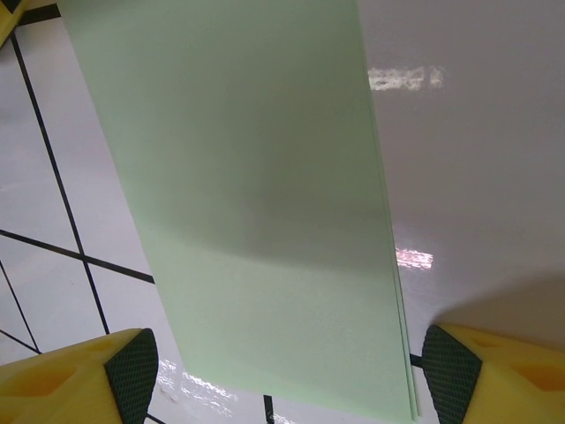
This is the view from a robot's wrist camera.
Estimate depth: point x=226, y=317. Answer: 13.0 cm
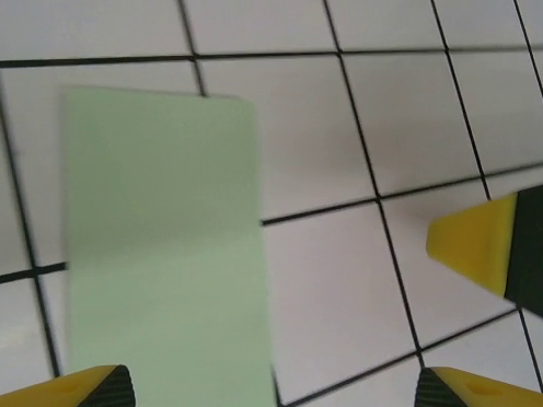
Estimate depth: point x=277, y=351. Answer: 23.1 cm
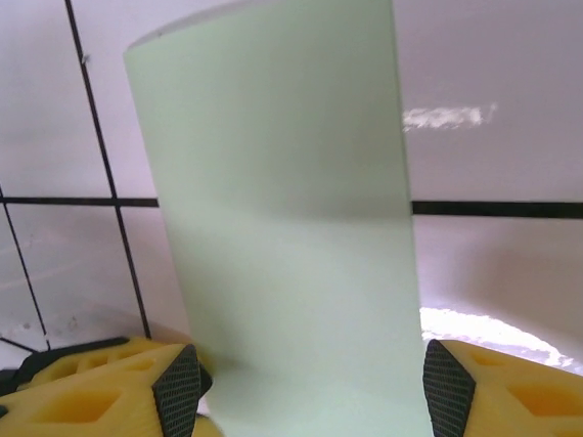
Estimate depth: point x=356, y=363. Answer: 13.0 cm
